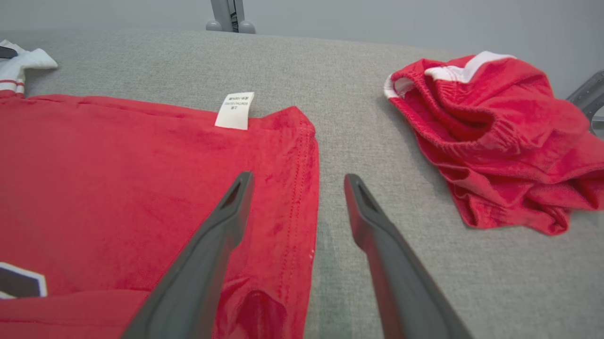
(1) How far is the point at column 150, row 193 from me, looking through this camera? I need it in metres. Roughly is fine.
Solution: ~0.14 metres
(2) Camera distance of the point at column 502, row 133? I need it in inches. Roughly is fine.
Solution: ~5 inches
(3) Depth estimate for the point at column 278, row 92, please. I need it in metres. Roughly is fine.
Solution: ~0.21 metres
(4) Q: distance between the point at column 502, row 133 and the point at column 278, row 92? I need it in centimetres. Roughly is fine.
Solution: ~17 centimetres
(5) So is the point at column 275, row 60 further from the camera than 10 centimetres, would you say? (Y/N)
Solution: Y
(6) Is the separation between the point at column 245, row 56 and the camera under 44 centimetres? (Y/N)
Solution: Y
